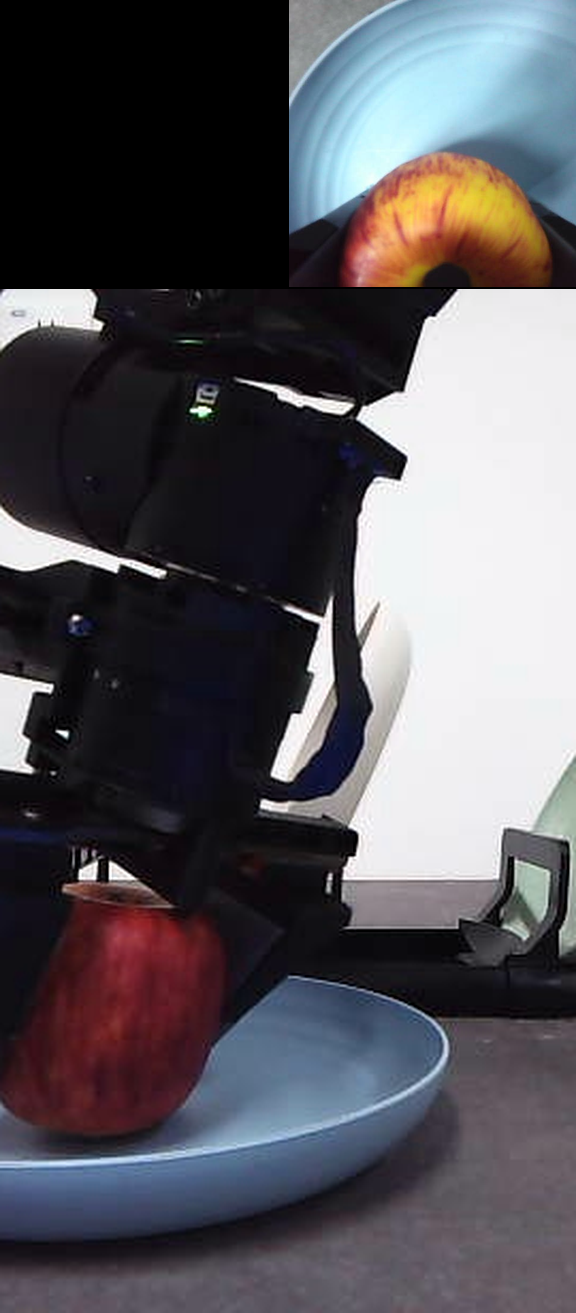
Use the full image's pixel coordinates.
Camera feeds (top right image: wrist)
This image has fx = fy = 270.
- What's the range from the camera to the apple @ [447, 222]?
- About 7.0 cm.
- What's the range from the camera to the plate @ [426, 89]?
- About 12.9 cm.
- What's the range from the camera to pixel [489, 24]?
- About 11.8 cm.
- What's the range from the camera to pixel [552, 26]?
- About 11.3 cm.
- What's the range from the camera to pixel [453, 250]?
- About 7.0 cm.
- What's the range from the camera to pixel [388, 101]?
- About 13.2 cm.
